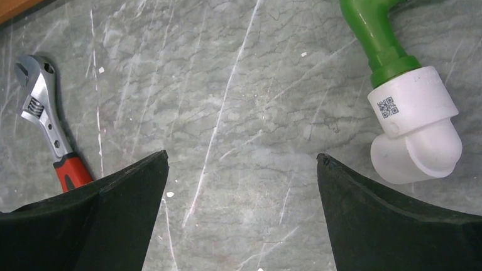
Input: If the adjustable wrench at [33, 68] slid straight toward the gripper, which way would it move across this image, right or left?
A) left B) right
Output: B
Input: Would an arrow drawn from the gripper pointing away from the adjustable wrench at [33, 68] aim to the right or left?
A) left B) right
Output: B
